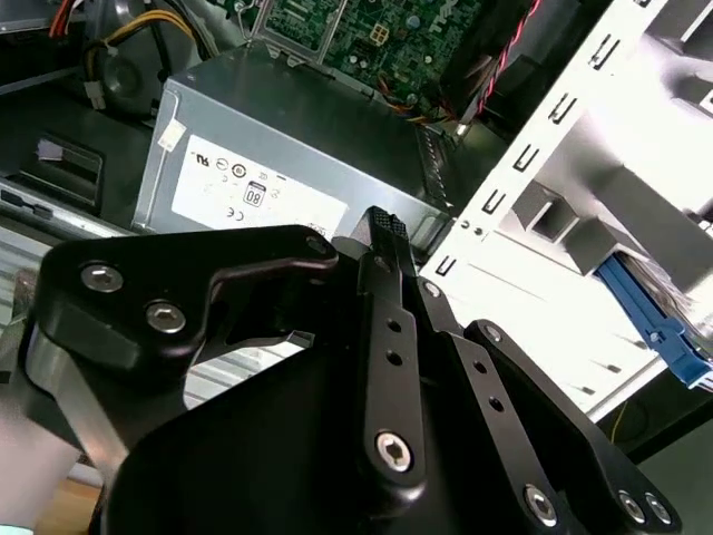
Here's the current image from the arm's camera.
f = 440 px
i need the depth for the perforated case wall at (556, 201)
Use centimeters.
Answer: approximately 35.2 cm
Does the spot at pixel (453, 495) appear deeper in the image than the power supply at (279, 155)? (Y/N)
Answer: N
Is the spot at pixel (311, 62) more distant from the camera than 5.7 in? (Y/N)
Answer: Y
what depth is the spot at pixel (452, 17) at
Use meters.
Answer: approximately 0.285 m
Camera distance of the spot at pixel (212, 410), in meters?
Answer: approximately 0.067 m
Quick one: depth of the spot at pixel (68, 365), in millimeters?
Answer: approximately 70 mm
